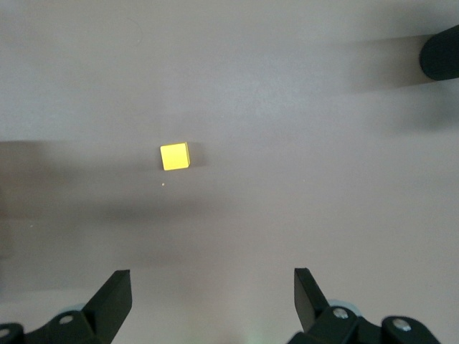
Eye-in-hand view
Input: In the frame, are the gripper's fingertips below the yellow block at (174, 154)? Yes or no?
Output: Yes
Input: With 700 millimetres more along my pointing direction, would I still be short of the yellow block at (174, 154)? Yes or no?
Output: No
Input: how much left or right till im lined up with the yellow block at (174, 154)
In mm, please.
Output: 97 millimetres left
